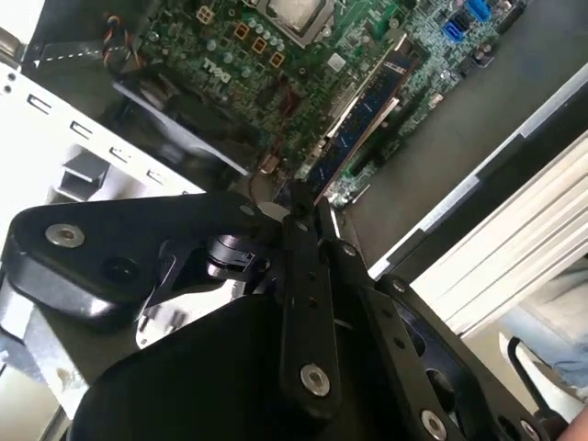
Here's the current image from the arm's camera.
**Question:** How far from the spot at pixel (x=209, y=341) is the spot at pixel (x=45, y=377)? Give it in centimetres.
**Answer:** 3.0 centimetres

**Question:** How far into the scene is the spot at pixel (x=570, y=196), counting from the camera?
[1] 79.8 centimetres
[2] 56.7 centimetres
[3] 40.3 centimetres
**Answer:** [3] 40.3 centimetres

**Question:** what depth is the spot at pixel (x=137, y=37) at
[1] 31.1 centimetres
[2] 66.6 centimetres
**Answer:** [1] 31.1 centimetres

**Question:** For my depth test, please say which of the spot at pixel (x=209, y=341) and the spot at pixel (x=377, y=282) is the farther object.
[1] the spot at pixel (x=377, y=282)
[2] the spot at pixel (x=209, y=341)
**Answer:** [1] the spot at pixel (x=377, y=282)

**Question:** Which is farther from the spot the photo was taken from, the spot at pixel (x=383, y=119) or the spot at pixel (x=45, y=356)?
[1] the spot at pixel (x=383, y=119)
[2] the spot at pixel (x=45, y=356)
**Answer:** [1] the spot at pixel (x=383, y=119)

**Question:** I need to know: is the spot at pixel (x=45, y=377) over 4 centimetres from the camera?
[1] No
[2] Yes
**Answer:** [2] Yes

